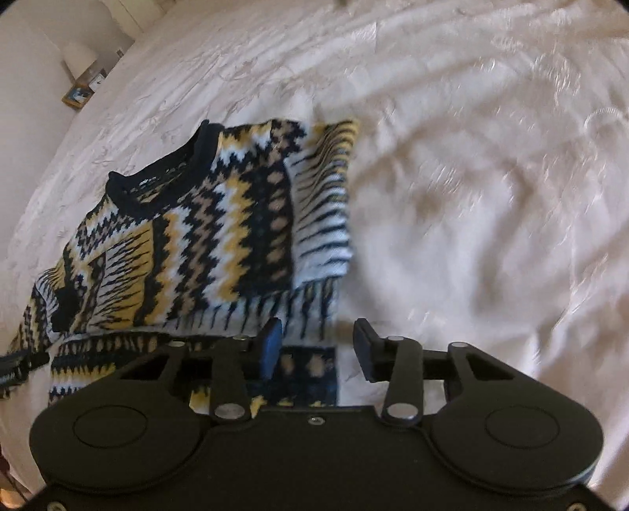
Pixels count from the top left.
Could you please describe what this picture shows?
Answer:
A black two-fingered gripper is held over a patterned black, white and yellow sweater lying on a wrinkled pale cloth, with a wall and a small lamp in the background.
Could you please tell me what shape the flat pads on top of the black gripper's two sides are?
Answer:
They are round, like flat discs.
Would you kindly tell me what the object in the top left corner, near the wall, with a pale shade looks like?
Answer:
It looks like a small lamp with a pale shade.
I need the actual distance from pixel (156,220) to pixel (470,151), not the on-screen one. I need it in mm.
Answer:
about 289 millimetres
